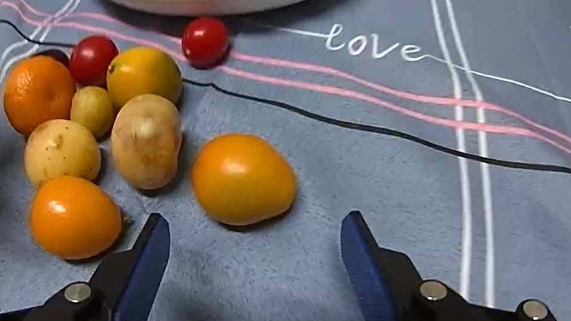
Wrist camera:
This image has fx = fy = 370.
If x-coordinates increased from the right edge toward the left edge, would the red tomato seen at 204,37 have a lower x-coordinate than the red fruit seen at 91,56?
yes
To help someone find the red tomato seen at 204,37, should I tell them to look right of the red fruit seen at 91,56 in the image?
yes
